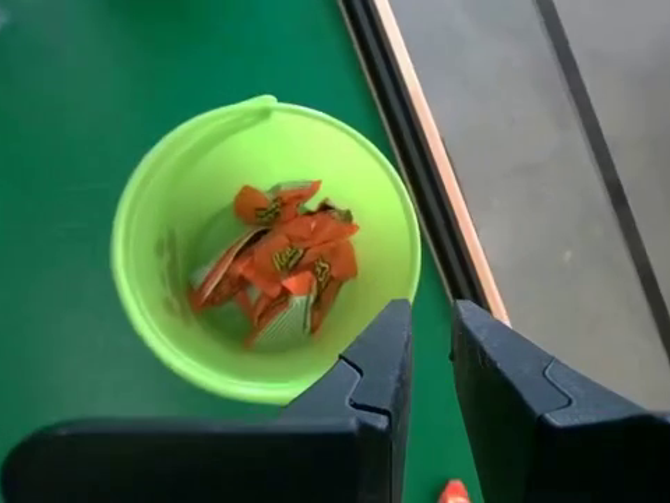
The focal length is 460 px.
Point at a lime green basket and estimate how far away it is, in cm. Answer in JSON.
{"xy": [263, 141], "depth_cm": 26.1}
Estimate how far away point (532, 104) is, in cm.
150.8
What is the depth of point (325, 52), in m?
0.372
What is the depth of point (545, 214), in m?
1.455
